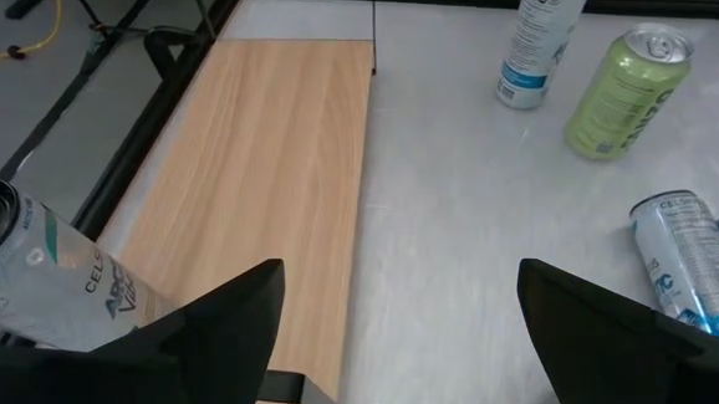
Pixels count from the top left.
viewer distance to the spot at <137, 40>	203.8 cm
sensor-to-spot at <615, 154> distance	41.1 cm
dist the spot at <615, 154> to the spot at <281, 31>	45.3 cm
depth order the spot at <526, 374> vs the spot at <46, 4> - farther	the spot at <46, 4>
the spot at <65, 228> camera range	19.4 cm
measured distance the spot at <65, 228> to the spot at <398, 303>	24.7 cm
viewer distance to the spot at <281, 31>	57.6 cm
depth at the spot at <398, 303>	34.9 cm
